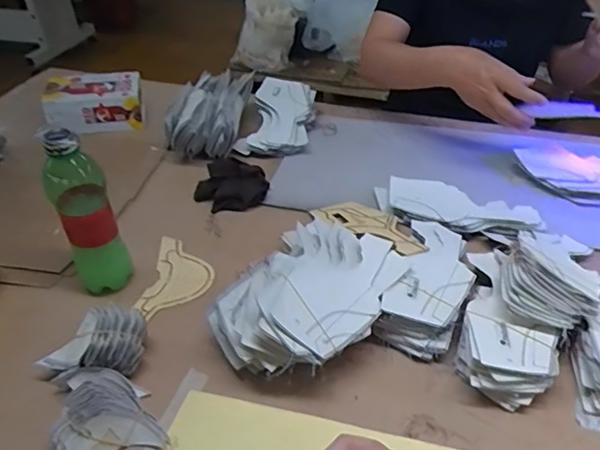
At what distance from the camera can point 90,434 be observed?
0.495 meters

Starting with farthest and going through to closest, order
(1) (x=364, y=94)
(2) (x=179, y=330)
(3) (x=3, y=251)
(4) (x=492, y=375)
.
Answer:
(1) (x=364, y=94)
(3) (x=3, y=251)
(2) (x=179, y=330)
(4) (x=492, y=375)

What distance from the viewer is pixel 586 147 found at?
84.2 cm

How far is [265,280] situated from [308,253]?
86 mm

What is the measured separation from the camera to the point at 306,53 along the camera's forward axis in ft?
7.758

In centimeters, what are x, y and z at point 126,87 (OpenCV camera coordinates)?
(-29.4, -23.4, 94.4)

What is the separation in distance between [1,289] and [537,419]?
0.620 m

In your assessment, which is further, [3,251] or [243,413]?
[3,251]

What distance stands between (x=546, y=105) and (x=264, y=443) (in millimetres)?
593

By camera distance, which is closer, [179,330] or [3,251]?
[179,330]

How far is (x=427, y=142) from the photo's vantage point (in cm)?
88.8

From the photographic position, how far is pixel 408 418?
518mm

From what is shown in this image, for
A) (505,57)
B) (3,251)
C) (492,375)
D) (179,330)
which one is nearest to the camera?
(492,375)

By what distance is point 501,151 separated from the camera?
83.1 cm

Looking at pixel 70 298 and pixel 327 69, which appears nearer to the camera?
pixel 70 298

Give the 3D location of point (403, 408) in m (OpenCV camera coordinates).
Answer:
(0.102, 0.181, 0.525)

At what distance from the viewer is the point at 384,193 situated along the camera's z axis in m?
0.785

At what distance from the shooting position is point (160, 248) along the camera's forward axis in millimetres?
708

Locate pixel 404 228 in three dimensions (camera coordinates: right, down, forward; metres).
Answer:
(0.138, 0.005, 0.710)

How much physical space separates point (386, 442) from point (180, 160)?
0.545 m

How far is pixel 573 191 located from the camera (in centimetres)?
75.1

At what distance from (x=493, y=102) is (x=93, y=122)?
0.630 m
